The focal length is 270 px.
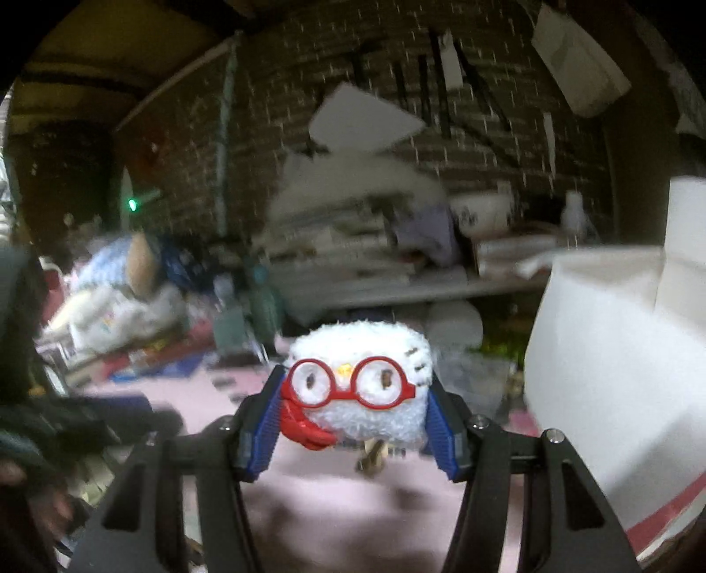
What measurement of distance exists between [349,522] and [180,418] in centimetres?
11.2

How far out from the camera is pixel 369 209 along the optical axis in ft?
1.40

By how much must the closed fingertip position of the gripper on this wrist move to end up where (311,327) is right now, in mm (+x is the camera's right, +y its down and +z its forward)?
(-54, -1, 210)

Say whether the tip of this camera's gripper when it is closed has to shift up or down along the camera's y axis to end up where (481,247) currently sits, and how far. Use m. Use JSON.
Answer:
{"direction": "up", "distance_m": 0.102}

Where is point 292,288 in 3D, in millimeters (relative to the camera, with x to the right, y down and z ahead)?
(-89, -17, 391)

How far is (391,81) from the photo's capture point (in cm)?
56.4

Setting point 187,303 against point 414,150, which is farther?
point 414,150

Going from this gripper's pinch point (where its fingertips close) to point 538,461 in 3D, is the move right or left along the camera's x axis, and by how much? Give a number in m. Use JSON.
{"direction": "right", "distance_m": 0.057}

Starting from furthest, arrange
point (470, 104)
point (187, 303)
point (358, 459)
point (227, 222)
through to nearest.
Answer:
point (227, 222) > point (470, 104) > point (187, 303) > point (358, 459)

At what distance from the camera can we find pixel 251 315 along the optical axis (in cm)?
37.8

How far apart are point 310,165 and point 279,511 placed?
0.71 m

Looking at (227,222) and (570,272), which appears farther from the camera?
(227,222)

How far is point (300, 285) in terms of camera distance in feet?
1.29

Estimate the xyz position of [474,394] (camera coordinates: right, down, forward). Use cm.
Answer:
(11.9, 9.4, 23.5)

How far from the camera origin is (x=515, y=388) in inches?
9.19

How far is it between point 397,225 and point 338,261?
10.5cm

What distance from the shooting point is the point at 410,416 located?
0.10 meters

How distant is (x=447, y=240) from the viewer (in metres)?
0.38

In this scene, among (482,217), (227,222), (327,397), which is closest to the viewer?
(327,397)

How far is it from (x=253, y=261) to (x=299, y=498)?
46.0cm

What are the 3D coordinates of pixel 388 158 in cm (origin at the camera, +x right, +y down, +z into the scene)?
(7.6, -30.3, 52.2)

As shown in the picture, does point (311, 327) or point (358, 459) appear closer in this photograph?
point (358, 459)

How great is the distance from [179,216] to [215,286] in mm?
797

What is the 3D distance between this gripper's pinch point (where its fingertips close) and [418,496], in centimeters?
9.8

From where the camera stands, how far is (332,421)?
0.322ft

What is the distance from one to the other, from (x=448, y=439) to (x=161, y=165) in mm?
1331

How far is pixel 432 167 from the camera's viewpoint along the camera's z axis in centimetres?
60.3
